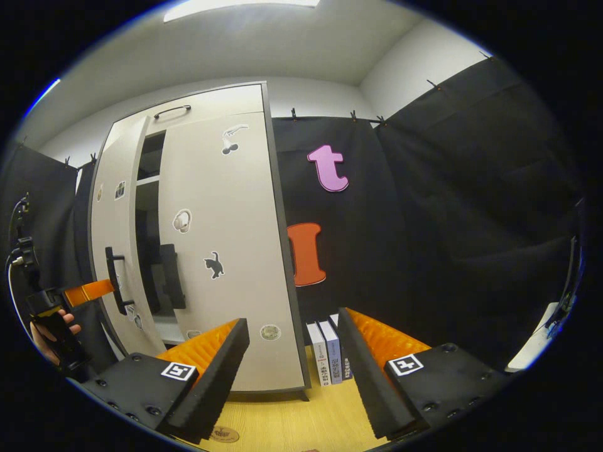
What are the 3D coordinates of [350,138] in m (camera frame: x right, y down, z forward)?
(0.283, -0.554, 1.004)

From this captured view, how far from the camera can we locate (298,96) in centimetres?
160.6

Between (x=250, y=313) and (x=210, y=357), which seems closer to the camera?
(x=210, y=357)

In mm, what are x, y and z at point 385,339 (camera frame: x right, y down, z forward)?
(50, 74, 91)

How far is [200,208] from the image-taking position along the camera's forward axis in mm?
361

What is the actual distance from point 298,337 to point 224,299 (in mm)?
174

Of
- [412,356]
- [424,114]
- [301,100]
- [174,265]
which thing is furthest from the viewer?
[301,100]

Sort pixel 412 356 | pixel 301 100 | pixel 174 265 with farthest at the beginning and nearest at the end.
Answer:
pixel 301 100 → pixel 174 265 → pixel 412 356

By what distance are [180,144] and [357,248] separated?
33.29 inches

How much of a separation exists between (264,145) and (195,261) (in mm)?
310

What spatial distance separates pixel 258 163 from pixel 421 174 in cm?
84.2

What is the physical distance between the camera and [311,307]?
87.0cm

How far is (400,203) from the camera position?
98.9 centimetres

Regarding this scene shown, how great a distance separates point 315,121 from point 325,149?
0.763ft

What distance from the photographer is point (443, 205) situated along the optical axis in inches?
29.96

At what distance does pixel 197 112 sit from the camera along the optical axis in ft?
1.33

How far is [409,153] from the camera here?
89.0 cm

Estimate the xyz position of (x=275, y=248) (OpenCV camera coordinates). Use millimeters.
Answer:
(-48, 47, 371)

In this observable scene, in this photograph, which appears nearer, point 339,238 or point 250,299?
point 250,299

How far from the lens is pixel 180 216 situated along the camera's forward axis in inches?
13.83

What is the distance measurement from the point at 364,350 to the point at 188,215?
38.7 cm

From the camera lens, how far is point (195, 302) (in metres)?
0.33

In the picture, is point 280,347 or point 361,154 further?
point 361,154
